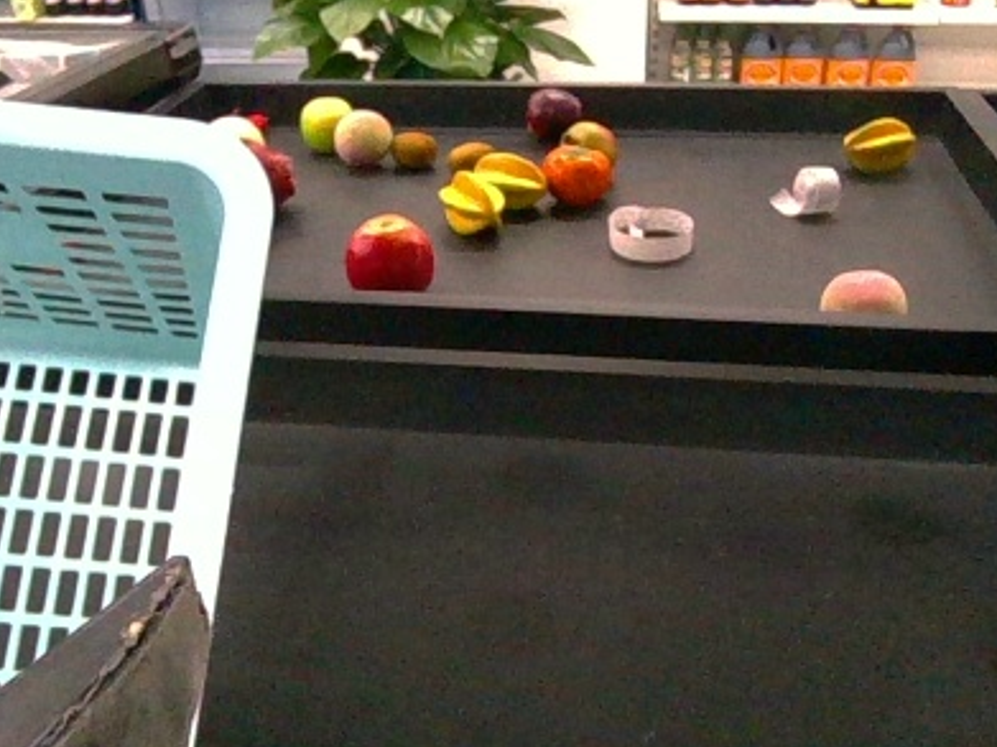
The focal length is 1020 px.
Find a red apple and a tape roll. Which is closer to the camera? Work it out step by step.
Red apple: at (388, 253), depth ≈ 105.3 cm
Tape roll: at (648, 233), depth ≈ 117.4 cm
Depths: 105.3 < 117.4
Answer: red apple
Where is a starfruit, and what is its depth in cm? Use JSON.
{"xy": [473, 202], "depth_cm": 121.3}
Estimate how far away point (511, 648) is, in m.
0.653
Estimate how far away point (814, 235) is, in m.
1.182
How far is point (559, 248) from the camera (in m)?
1.180
